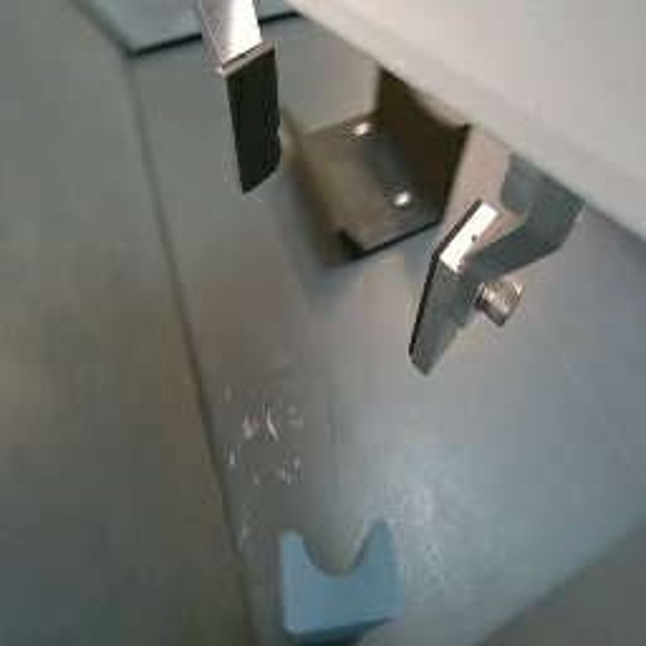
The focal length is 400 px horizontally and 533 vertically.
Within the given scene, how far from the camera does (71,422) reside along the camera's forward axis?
0.625ft

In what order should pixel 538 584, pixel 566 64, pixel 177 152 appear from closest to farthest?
1. pixel 566 64
2. pixel 538 584
3. pixel 177 152

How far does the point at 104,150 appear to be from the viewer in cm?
31.8

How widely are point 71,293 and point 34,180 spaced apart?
0.072 m

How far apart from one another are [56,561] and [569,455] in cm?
28.7

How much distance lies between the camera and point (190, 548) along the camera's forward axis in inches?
7.95

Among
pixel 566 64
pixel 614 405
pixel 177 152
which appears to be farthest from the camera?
pixel 177 152

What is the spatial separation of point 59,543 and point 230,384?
12.5 centimetres

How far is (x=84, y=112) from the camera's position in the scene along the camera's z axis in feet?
1.063

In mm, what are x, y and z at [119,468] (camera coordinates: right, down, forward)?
(-98, 55, 196)

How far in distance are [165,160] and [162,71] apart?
11.1cm

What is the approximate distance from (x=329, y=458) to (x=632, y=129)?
0.706ft

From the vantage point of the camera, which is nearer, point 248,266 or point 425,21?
point 425,21

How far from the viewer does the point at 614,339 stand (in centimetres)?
29.2

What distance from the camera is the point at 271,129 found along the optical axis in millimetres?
139

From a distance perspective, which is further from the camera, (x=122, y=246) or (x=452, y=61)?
(x=122, y=246)

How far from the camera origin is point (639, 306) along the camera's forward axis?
0.304 meters

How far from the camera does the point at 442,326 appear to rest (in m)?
0.119

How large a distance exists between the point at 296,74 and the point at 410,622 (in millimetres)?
396

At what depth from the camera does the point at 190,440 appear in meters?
0.235

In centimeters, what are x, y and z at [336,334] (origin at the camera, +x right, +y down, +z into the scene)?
(1.6, 0.6, 29.0)

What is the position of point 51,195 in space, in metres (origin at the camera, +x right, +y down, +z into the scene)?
(-0.171, -0.062, 0.253)

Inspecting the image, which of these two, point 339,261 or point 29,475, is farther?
point 339,261
